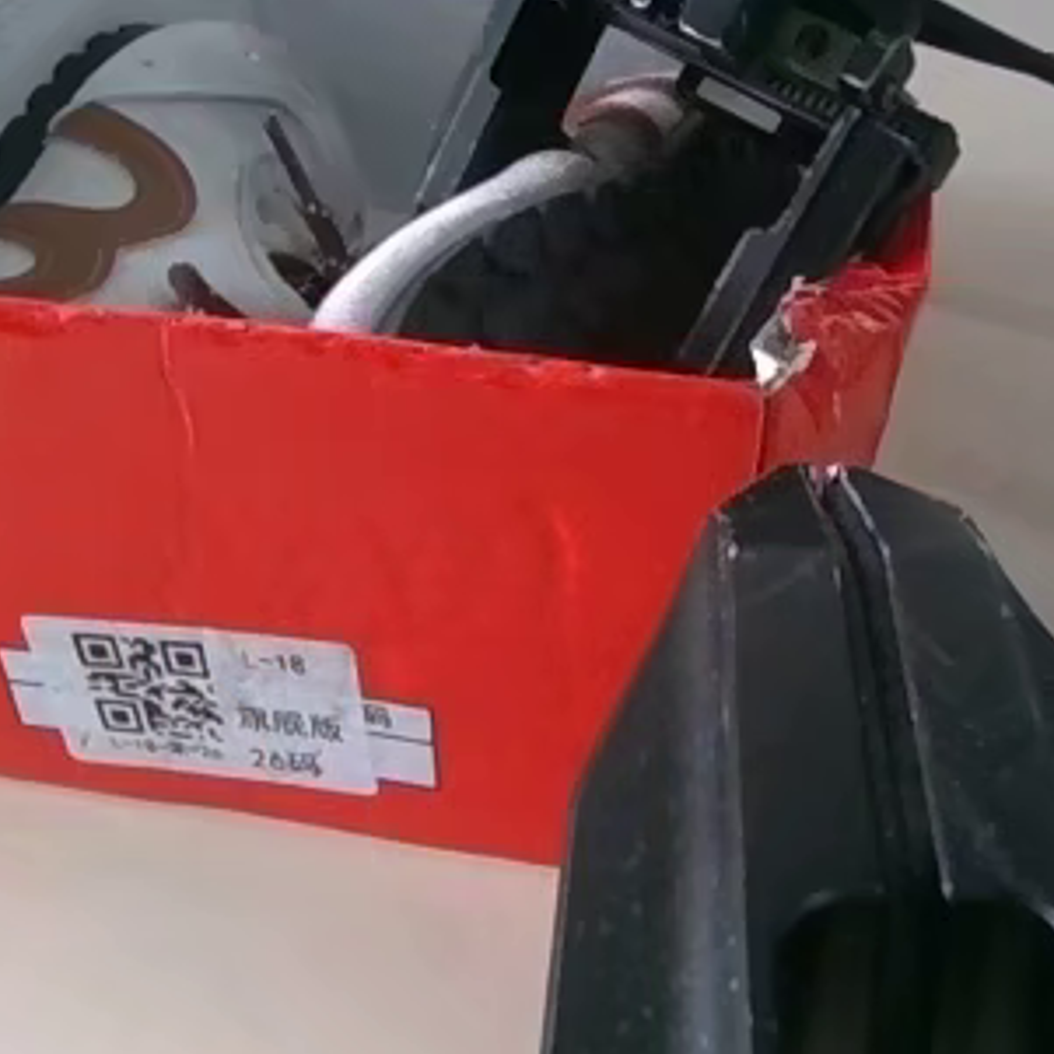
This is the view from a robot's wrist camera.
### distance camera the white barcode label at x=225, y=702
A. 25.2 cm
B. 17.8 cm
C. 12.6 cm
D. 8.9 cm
B. 17.8 cm

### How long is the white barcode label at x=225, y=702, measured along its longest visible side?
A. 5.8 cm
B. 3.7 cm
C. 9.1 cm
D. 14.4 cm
A. 5.8 cm

